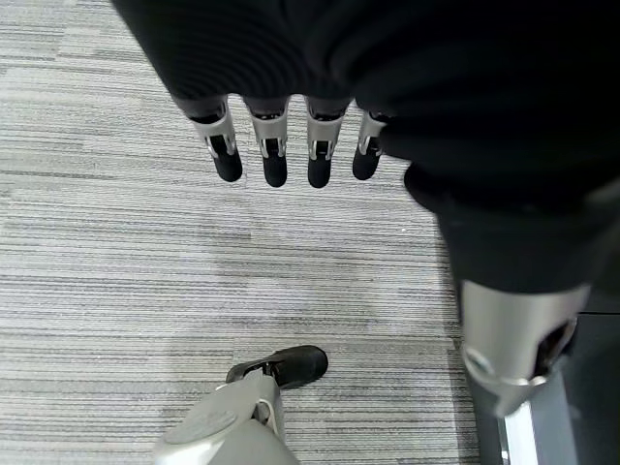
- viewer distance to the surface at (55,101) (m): 0.67
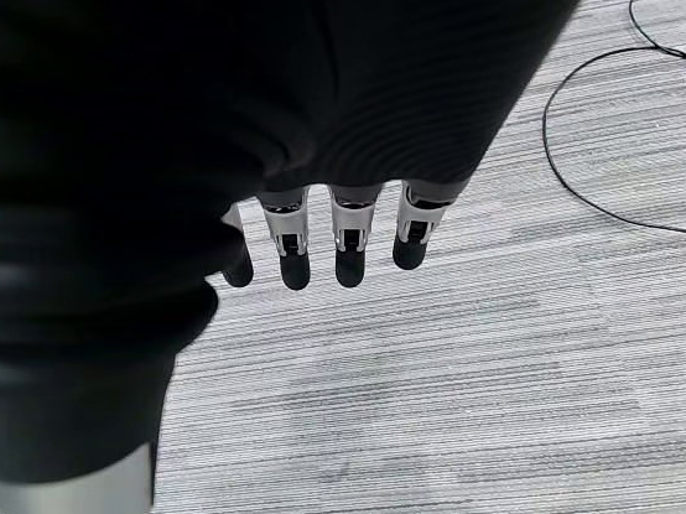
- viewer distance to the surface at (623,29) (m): 0.86
